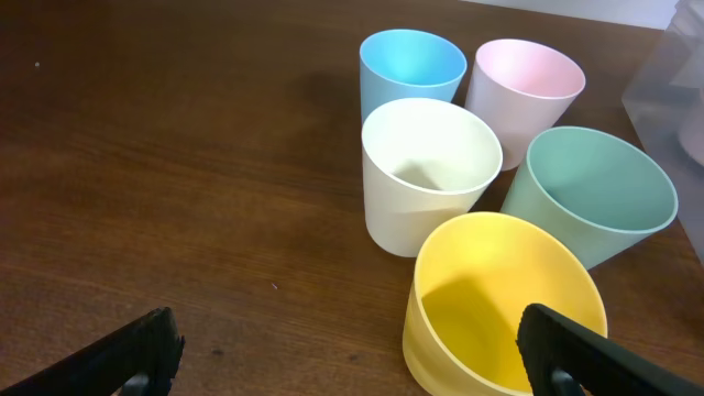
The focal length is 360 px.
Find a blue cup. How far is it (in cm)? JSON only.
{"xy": [411, 62], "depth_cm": 28.5}
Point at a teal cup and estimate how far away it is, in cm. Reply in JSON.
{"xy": [592, 191], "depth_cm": 23.0}
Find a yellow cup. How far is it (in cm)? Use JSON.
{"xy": [495, 265], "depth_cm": 18.4}
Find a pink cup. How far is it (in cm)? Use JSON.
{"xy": [529, 69], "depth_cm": 28.2}
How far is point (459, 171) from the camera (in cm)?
23.1
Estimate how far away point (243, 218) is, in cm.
25.9
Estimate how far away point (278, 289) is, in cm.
22.6
